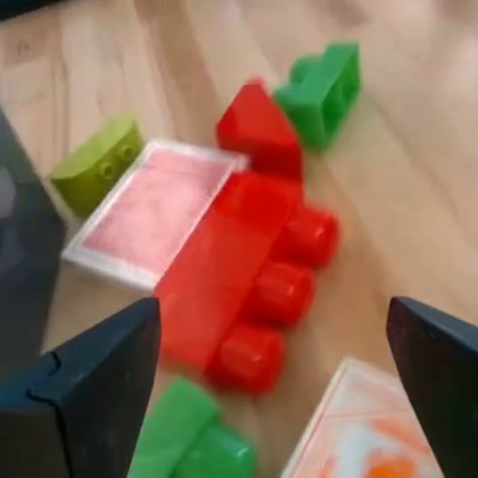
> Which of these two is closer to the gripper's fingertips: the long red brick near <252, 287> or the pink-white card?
The long red brick
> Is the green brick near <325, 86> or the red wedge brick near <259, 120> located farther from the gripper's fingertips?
The green brick
